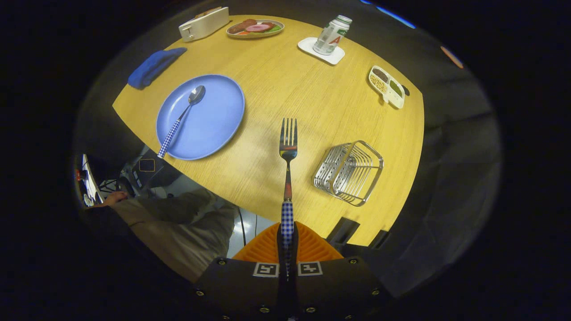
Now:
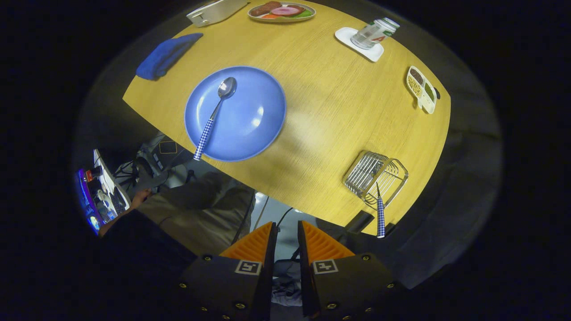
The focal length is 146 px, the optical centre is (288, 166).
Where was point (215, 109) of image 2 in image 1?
[183, 112]
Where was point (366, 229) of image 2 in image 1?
[353, 239]
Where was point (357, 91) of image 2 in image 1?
[317, 91]
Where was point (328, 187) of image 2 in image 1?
[297, 189]
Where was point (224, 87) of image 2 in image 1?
[194, 94]
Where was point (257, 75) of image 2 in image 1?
[223, 81]
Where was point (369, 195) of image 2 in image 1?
[345, 194]
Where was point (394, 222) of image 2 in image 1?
[386, 228]
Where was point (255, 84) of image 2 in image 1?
[221, 89]
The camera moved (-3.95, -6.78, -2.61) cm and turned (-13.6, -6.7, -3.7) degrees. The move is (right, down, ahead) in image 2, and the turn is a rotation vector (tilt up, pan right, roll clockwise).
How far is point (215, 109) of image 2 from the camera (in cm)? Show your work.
Match in image 1: (183, 112)
Lens distortion: too large to triangulate
Depth by eye ~ 24.3 cm
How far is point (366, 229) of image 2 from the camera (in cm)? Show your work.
Match in image 1: (353, 239)
Lens distortion: too large to triangulate
Depth by eye ~ 36.7 cm
